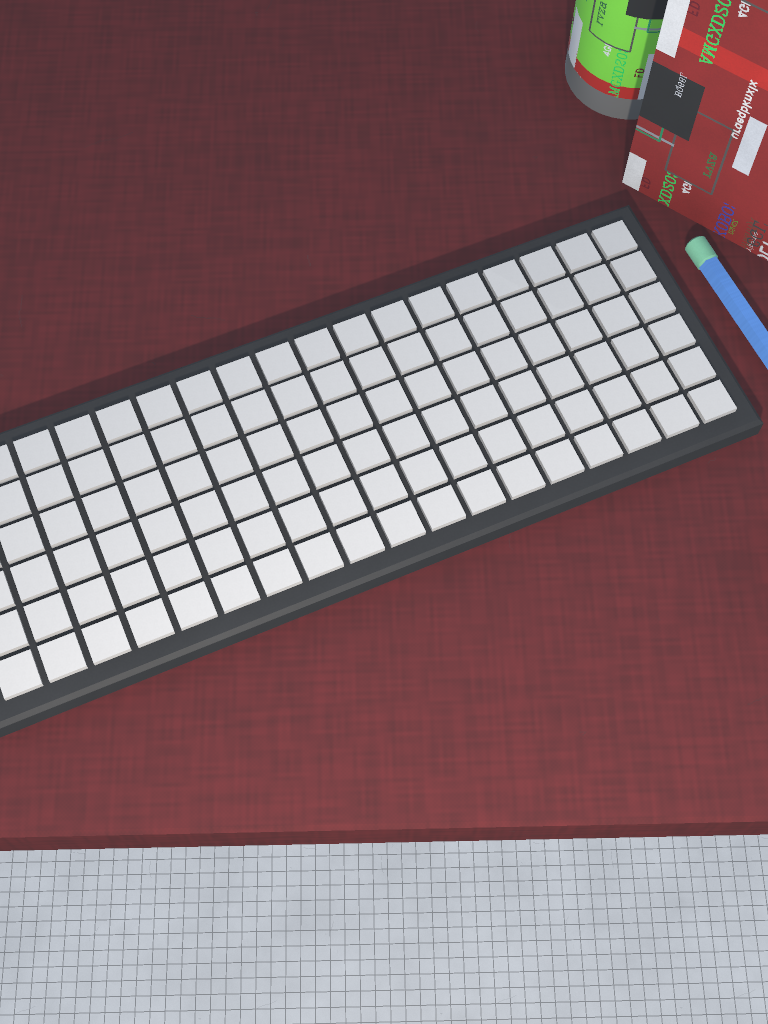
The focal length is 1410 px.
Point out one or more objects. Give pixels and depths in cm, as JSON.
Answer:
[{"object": "keyboard", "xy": [344, 458], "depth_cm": 61.9}]

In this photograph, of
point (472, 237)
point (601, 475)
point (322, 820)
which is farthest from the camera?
point (472, 237)

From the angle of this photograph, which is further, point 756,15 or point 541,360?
point 541,360

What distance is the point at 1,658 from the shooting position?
580 millimetres

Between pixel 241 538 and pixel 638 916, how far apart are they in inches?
29.12

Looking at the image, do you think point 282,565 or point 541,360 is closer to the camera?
point 282,565

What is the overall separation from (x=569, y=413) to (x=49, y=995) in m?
0.793

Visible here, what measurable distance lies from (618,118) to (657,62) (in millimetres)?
96

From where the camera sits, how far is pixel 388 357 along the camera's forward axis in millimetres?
641

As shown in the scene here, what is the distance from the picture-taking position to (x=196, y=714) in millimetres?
585

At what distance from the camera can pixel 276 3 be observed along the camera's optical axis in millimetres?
747

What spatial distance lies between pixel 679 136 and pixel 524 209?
8.4 centimetres

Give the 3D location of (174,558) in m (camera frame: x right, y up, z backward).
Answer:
(-0.089, -0.020, -0.595)

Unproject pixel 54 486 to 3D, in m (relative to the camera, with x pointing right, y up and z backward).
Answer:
(-0.143, 0.011, -0.609)

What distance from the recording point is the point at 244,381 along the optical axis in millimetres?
632

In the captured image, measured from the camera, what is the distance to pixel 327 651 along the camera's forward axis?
0.596 metres

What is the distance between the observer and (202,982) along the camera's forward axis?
1177 mm

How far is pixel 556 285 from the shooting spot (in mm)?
654
